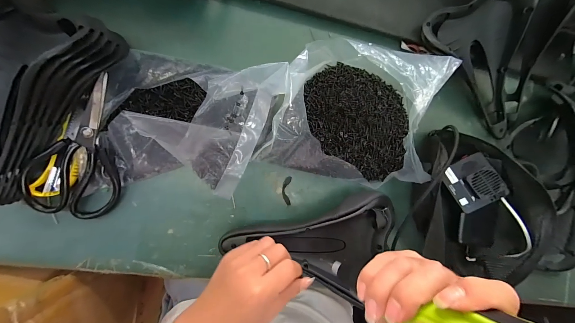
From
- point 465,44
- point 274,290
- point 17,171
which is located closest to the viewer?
point 274,290

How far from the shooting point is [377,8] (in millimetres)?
407

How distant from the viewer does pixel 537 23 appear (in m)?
0.390

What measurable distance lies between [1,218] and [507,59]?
78.2 centimetres

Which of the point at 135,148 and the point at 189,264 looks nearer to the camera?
the point at 135,148

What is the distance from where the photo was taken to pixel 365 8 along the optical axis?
398 mm

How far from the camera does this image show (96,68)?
30.1cm

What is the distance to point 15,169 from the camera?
0.978ft

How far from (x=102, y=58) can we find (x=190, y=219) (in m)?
0.236

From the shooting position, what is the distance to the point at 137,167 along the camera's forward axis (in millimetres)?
345

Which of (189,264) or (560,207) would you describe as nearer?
(189,264)

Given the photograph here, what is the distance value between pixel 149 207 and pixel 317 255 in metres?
0.258

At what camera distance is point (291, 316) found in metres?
0.407

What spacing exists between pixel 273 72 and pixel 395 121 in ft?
0.712

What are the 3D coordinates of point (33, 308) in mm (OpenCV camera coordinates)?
(-299, 174, 291)

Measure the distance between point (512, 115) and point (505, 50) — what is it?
0.388ft

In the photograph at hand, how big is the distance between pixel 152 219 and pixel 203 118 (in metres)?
0.169

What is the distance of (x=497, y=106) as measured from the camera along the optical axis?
1.424ft

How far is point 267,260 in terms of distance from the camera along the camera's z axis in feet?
0.924

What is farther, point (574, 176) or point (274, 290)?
point (574, 176)

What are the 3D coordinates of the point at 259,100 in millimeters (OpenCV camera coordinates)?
(-41, -88, 361)

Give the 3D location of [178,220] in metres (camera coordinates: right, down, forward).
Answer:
(-0.161, 0.087, 0.365)

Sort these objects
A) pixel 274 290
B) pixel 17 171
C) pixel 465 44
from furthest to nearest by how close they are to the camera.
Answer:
pixel 465 44, pixel 17 171, pixel 274 290
